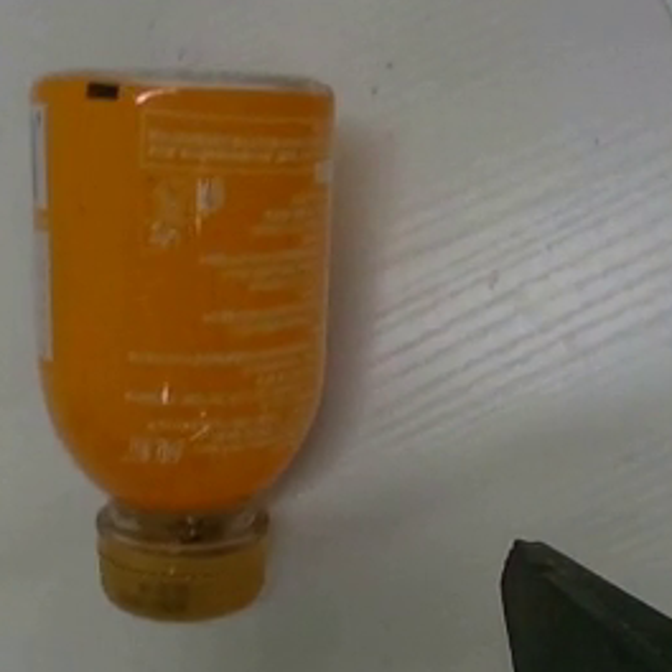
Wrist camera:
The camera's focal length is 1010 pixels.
Input: Sorting the image centre and the orange bottle at pixel <182, 184> by x ascending, which comes first, the centre or the object?
Output: the object
Input: Is less or more of the orange bottle at pixel <182, 184> found on the photo's left half than on its right half?
Output: more
